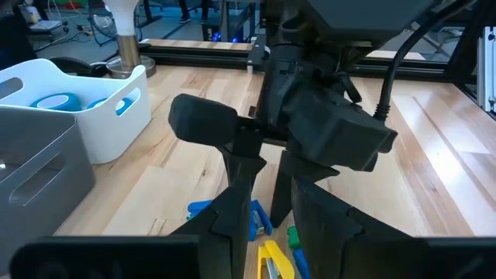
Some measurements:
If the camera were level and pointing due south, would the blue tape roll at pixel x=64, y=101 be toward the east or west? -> east
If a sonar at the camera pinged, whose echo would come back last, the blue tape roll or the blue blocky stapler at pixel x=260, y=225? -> the blue tape roll
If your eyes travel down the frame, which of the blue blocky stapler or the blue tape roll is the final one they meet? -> the blue blocky stapler
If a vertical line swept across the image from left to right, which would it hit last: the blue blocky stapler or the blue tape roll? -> the blue blocky stapler
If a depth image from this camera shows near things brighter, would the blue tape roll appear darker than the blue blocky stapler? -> yes
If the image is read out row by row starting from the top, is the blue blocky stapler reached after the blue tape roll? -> yes
